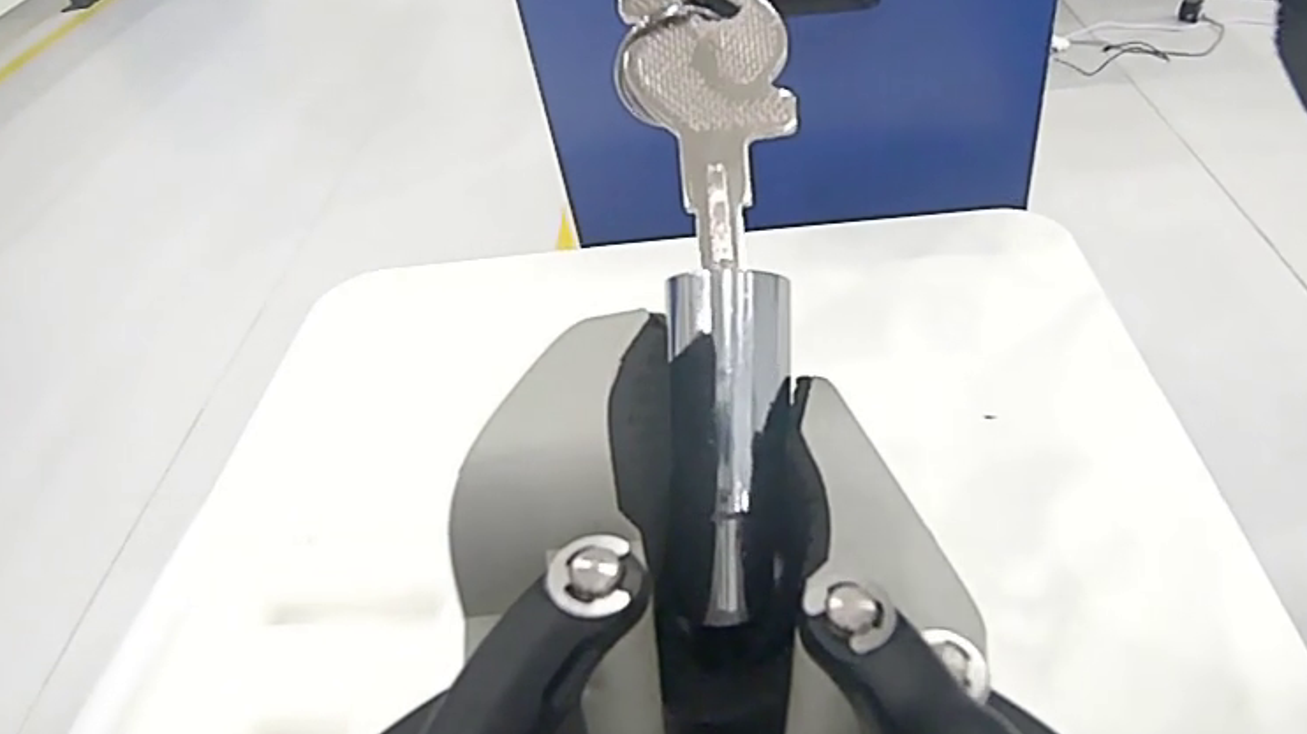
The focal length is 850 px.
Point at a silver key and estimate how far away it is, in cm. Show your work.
Pixel: (707, 48)
Endpoints: (656, 126), (796, 107)
Size in pixels = √((796 − 656)² + (126 − 107)²) = 141 px
Real size ≈ 2.3 cm
Depth = focal length × real size / size in pixels = 850 × 2.3 / 141 = 13.9 cm
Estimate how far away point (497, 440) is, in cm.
9.9
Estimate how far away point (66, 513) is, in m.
1.365
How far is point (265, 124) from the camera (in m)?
2.378
